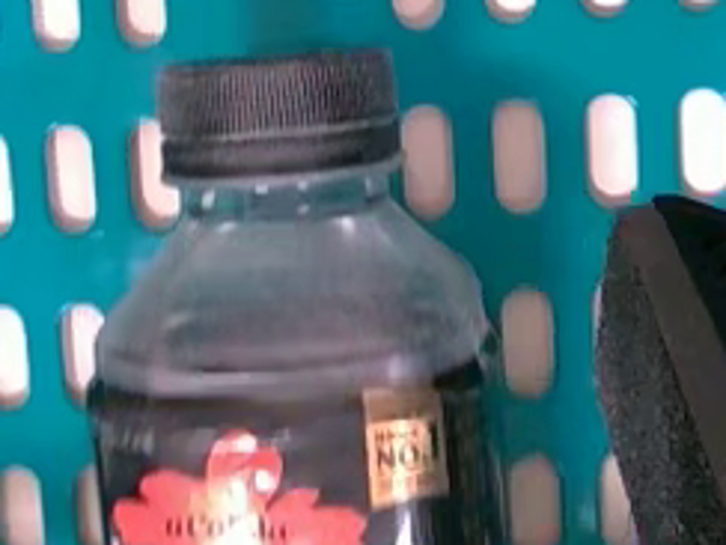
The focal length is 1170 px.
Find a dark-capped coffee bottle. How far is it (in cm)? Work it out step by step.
Pixel: (260, 534)
Edge pixels: (98, 474), (487, 450)
Apparent size = √((487 − 98)² + (474 − 450)²) = 390 px
Actual size ≈ 5.9 cm
Distance from the camera = focal length × actual size / apparent size = 1170 × 5.9 / 390 = 17.7 cm
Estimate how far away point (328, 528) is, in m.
0.17
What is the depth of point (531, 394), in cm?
23.3
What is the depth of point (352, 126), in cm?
17.9
